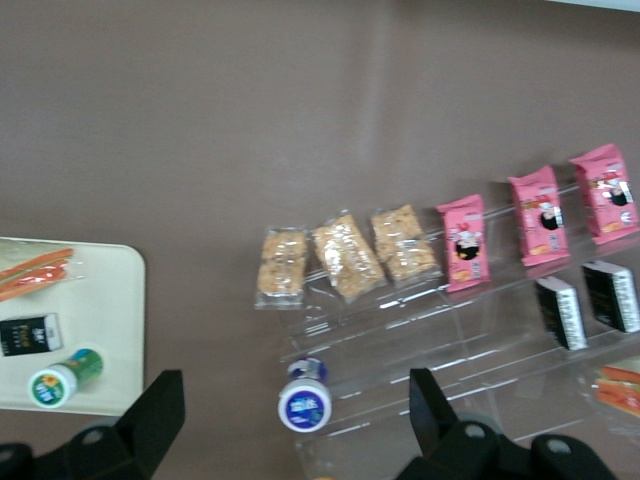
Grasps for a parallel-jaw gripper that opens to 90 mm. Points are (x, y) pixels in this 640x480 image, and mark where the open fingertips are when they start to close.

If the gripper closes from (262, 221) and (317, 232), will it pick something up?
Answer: No

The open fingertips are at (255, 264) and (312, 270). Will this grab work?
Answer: Yes

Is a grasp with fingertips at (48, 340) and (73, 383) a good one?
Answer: No

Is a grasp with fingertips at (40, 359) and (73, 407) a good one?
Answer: Yes

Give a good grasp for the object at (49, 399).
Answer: [[48, 357], [79, 400]]

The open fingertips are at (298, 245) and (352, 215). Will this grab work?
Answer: No

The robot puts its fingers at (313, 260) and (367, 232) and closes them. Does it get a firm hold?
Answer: Yes

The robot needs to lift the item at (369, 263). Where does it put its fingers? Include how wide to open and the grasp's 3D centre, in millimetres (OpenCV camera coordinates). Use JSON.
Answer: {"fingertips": [[318, 271], [373, 240]], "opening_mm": 90, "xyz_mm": [31, 22, 556]}

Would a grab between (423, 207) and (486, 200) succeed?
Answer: No

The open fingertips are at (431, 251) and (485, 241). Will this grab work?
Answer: Yes

